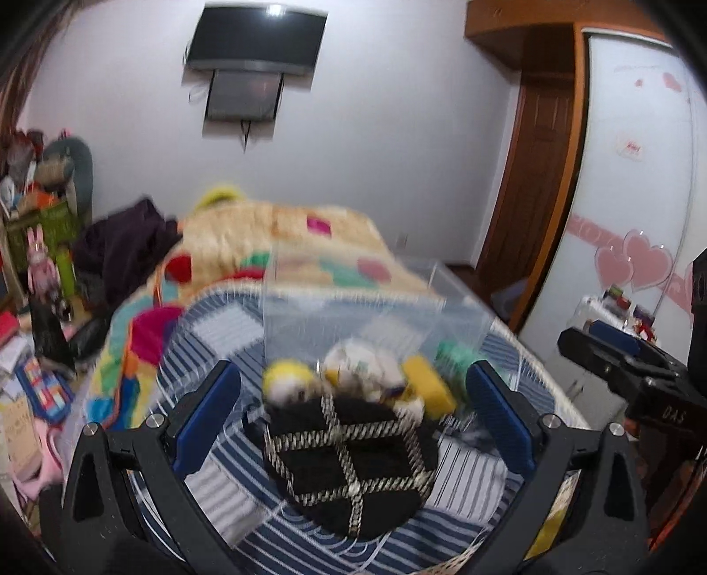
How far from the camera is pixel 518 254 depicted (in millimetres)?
1914

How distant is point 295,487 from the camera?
0.139 metres

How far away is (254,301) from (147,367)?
9.72 inches

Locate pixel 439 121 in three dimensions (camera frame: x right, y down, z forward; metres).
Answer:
(0.610, -1.174, 1.620)

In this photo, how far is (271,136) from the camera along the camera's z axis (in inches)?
51.81

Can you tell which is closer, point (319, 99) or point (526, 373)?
point (526, 373)

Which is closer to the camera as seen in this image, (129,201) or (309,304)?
(309,304)

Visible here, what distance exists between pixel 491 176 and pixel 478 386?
248.1 centimetres

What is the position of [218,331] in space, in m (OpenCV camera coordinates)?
(-0.156, 0.052, 0.284)

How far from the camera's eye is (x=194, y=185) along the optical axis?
1.274 metres

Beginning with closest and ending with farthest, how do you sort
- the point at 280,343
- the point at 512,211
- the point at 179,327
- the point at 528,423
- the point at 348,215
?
the point at 528,423, the point at 280,343, the point at 179,327, the point at 348,215, the point at 512,211

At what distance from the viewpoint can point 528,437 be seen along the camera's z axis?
0.197 feet

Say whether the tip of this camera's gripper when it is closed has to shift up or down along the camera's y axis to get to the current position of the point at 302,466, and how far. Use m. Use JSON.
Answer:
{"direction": "down", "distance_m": 0.084}

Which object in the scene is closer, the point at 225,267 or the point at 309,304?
the point at 309,304

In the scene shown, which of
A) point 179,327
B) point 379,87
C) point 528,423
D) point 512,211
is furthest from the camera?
point 512,211

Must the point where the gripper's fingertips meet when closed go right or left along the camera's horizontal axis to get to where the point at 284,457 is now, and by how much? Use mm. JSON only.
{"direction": "left", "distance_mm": 46}

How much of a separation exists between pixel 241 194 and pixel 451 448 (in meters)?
1.575

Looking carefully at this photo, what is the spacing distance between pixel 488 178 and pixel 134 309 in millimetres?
2503

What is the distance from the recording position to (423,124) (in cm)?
159.7

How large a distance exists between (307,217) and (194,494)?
2.713 ft

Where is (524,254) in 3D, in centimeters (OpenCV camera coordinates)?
(136.3, -25.6, 185.7)

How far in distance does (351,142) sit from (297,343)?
1562 millimetres

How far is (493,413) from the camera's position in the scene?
3.27 inches

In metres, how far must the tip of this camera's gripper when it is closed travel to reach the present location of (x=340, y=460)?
0.087

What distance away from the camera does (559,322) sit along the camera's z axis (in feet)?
3.569

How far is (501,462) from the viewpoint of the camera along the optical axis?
0.602ft

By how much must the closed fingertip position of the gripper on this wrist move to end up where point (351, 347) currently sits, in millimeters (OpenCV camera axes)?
(-2, 17, 96)
